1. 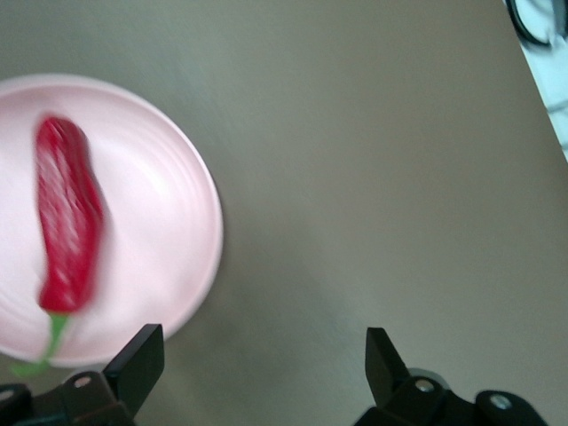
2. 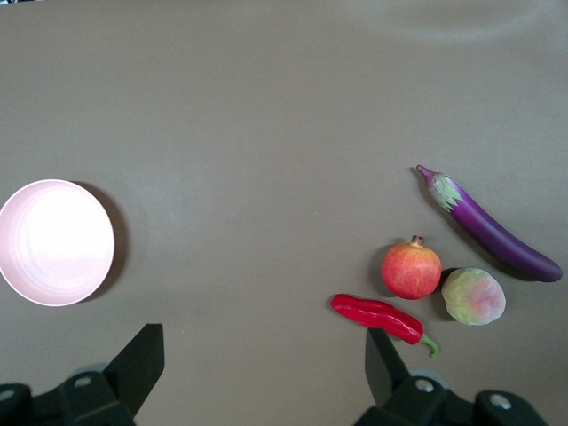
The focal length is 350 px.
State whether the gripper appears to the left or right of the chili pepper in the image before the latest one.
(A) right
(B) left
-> A
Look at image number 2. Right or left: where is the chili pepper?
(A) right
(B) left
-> A
